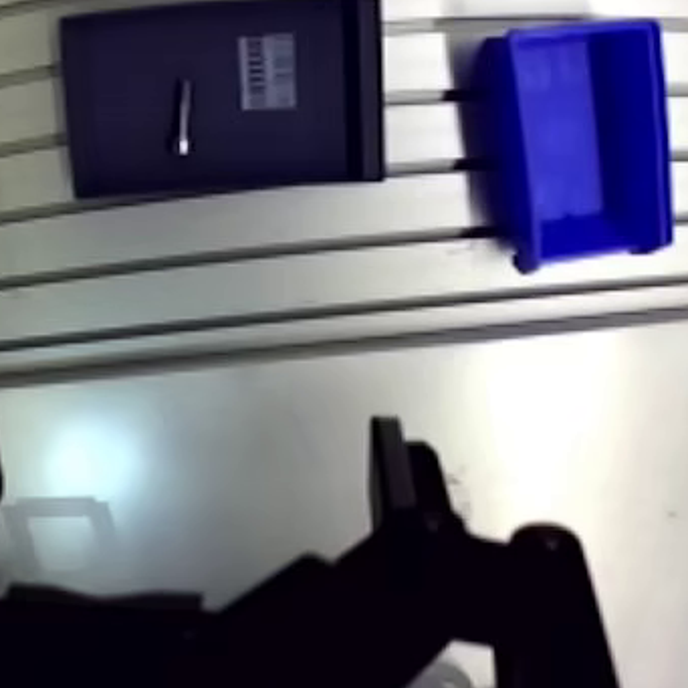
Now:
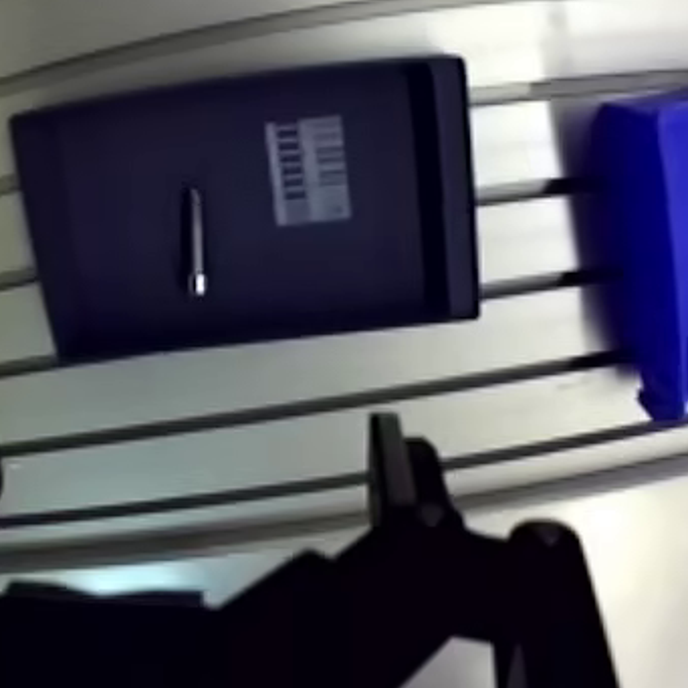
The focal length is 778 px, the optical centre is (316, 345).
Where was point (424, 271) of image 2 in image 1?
[346, 147]
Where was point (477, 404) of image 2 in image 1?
[385, 258]
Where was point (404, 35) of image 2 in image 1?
out of view
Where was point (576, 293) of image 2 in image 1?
[463, 177]
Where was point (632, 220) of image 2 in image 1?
[502, 118]
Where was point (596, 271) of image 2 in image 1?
[479, 160]
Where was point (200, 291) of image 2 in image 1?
[183, 152]
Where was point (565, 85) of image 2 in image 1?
[459, 23]
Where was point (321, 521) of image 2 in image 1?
[262, 349]
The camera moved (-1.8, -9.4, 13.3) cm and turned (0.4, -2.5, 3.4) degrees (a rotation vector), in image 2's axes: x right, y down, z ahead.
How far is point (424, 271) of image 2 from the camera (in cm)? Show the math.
Same point in image 1: (346, 147)
Lens distortion: small
Without the rotation = (346, 147) rotated by (-0.4, 2.5, -3.4) degrees = (368, 150)
Shift in y = 150 - 271 = -121 px
Pixels from centre = 150 - 345 = -195 px
Depth = (focal length * move down - pixels from centre * move ahead) / shift = (778 * (-9.4) - (-195) * 13.3) / (-121) = (-7313.2 - (-2593.5)) / (-121) = -4719.7 / (-121) = 39.0 cm
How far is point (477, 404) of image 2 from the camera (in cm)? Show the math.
Same point in image 1: (385, 258)
Lens distortion: small
Without the rotation = (385, 258) rotated by (-0.4, 2.5, -3.4) degrees = (414, 258)
Shift in y = 258 - 404 = -146 px
Pixels from centre = 258 - 345 = -87 px
Depth = (focal length * move down - pixels from centre * move ahead) / shift = (778 * (-9.4) - (-87) * 13.3) / (-146) = (-7313.2 - (-1157.1)) / (-146) = -6156.1 / (-146) = 42.2 cm
